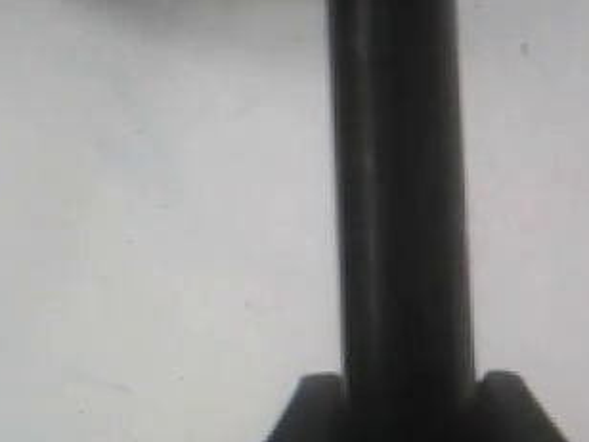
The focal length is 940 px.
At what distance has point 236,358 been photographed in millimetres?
248

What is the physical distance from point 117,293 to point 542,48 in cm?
12.4

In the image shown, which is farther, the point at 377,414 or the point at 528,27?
the point at 528,27

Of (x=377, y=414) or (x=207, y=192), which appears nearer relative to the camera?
(x=377, y=414)

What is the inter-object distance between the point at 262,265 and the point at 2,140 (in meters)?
0.072

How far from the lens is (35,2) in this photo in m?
0.239

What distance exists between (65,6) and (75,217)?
2.04 inches

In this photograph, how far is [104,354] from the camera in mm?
256

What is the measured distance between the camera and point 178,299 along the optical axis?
0.248m

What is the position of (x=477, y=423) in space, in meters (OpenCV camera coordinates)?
(0.020, 0.022, 0.100)

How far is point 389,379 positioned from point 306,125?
132mm

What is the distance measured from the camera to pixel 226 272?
243 mm

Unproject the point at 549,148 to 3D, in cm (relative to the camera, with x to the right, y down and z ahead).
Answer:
(6.0, -1.7, 21.9)

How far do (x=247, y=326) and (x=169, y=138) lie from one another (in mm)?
51

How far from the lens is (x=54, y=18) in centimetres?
23.9

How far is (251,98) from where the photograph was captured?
233mm

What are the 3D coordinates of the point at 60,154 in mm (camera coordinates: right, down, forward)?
(-58, -17, 246)

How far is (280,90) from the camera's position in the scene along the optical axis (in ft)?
0.756

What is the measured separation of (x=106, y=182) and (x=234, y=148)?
0.113 ft

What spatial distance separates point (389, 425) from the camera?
0.102 m
